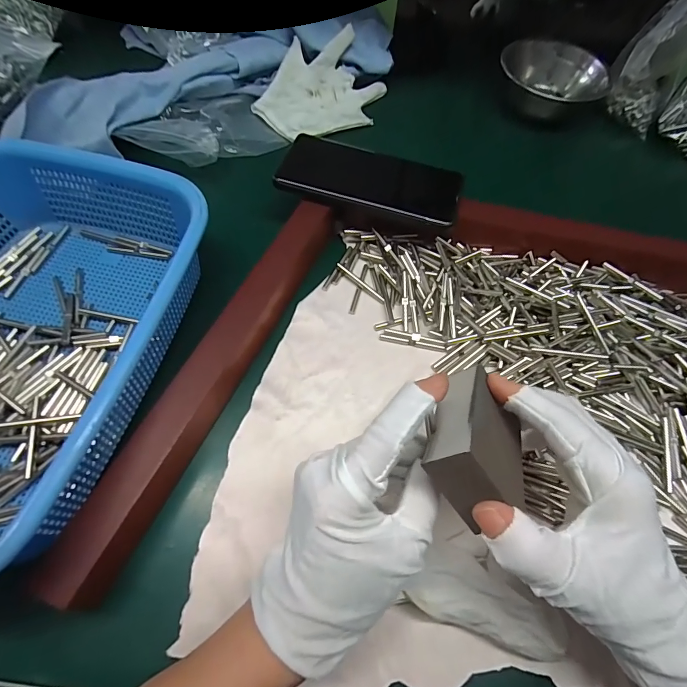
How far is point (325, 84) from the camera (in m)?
0.425
